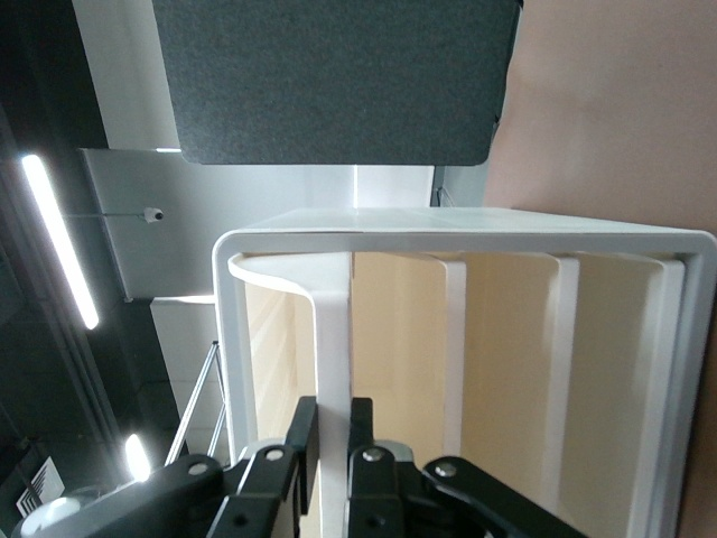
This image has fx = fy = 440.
How far apart, point to point, are pixel (328, 465) and pixel (687, 124) (centimetres)?
30.8 centimeters.
Ranking pixel (499, 504) and pixel (341, 388) by distance from the camera, which comes out farther?
Pixel (341, 388).
Give me the depth of pixel (687, 124). (Unit: centimetres)
28.3 centimeters.
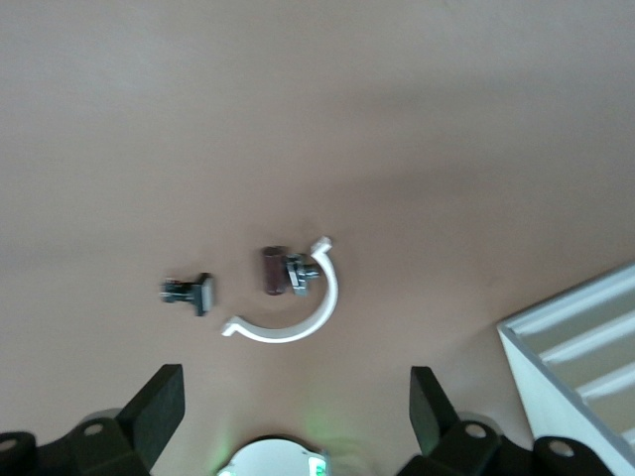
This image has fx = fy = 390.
How far apart, point to point, are pixel (99, 348) and pixel (33, 456) (centimetres)?
51.8 centimeters.
Ranking pixel (502, 88) and pixel (99, 348) by distance from the camera, which comes out farther?
Pixel (99, 348).
Give me the depth of pixel (33, 456). (Unit: centimetres)
9.8 centimeters.
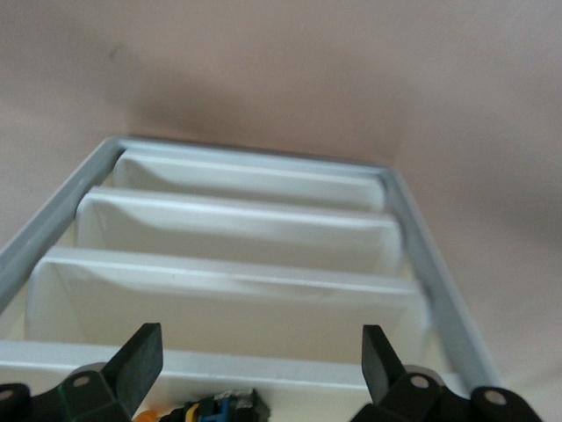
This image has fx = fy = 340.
How far apart, point to point, are pixel (267, 165) and pixel (288, 294) (centimetres)?
14.4 centimeters.
Ranking pixel (3, 196) and pixel (389, 286) by distance from the camera, which comes out farther?
Pixel (3, 196).
Give me the depth of pixel (64, 212). (Unit: centimetres)
24.1 centimeters.
